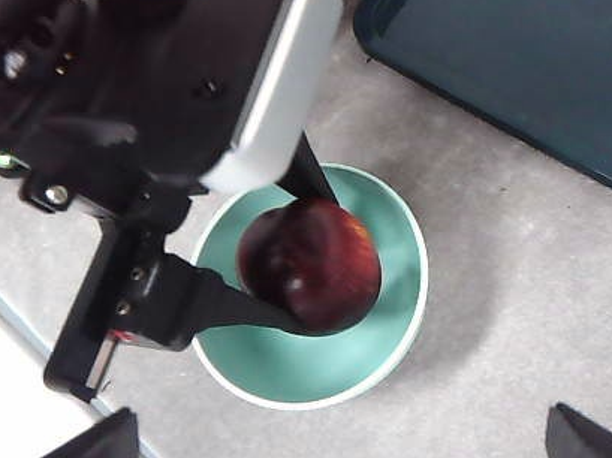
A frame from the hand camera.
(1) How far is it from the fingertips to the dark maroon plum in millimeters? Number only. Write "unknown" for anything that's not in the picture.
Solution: 137
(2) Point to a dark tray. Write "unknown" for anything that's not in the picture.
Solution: (600, 44)
